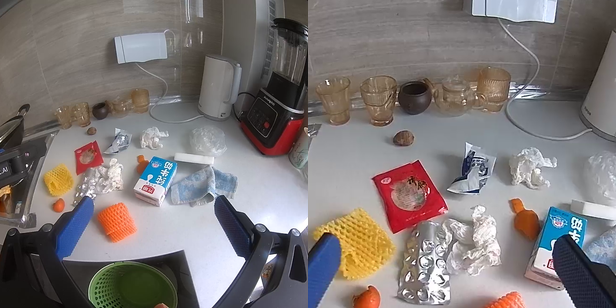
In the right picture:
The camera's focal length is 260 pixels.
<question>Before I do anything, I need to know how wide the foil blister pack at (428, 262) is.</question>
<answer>Probably around 2.3 in.</answer>
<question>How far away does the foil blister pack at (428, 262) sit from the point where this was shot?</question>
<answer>About 12.7 in from the camera.</answer>
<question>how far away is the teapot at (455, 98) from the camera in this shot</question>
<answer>21.1 in, roughly.</answer>
